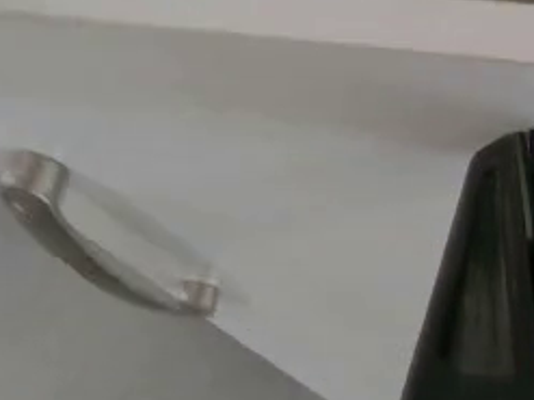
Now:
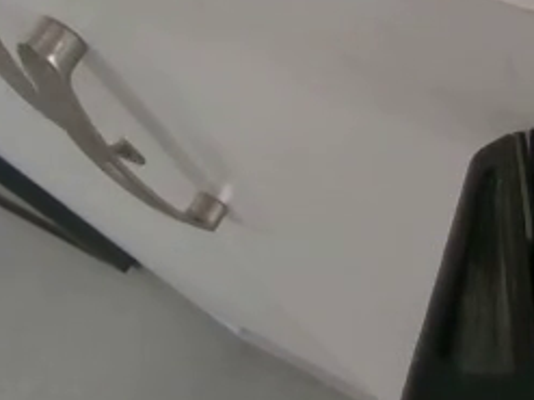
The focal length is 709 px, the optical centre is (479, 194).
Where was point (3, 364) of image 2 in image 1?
[24, 319]
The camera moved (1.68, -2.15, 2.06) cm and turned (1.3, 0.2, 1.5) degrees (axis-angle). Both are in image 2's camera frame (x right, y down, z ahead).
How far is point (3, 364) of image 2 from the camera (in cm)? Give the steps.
Match in image 1: (24, 319)
Lens distortion: too large to triangulate
Depth by eye ≈ 106.3 cm
